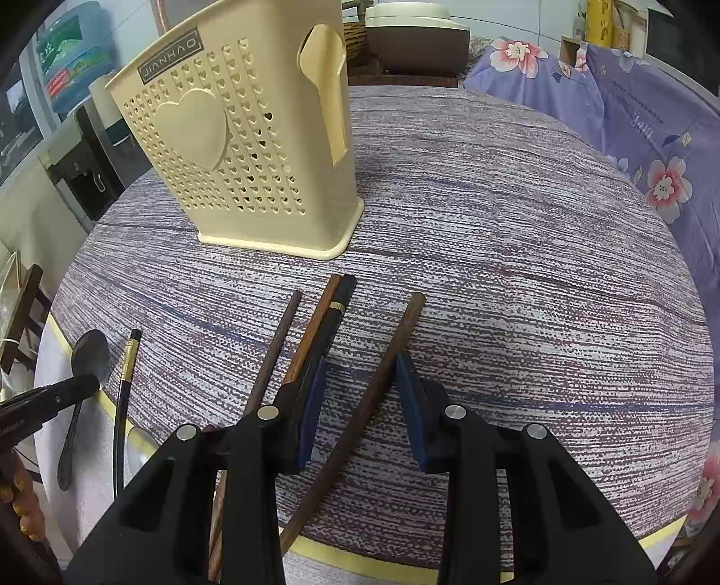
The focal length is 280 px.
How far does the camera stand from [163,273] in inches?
7.33

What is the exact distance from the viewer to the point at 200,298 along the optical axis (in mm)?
166

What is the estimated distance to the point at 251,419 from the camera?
0.225 feet

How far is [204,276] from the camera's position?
6.93 inches

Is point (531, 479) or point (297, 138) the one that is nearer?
point (531, 479)

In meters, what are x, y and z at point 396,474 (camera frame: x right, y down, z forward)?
(0.015, 0.079, 0.099)

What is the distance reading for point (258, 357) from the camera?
13.8 cm

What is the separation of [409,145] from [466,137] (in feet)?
0.222

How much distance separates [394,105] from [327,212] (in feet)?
0.906

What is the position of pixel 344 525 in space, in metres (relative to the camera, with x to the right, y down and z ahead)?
(-0.007, 0.101, 0.087)

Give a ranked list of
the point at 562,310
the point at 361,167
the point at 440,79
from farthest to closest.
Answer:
the point at 440,79 > the point at 361,167 > the point at 562,310

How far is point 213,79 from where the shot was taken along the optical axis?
7.9 cm

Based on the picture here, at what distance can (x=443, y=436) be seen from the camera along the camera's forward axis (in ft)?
0.218

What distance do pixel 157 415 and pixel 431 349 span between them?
0.537ft

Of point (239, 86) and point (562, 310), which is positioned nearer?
point (239, 86)

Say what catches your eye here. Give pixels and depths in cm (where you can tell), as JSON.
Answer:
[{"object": "brown chopstick", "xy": [402, 335], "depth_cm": 13.3}, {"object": "floral cloth", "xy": [630, 135]}, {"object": "cream holder", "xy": [234, 149], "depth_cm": 11.4}]

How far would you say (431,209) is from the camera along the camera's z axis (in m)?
0.184

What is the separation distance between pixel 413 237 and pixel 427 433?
0.420ft
